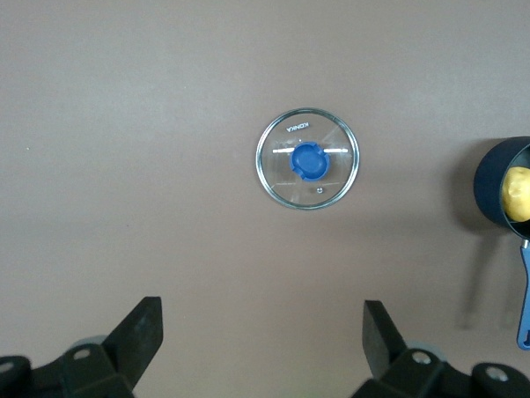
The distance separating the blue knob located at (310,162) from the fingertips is 0.374 m.
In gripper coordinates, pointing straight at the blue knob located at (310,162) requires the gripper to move up.
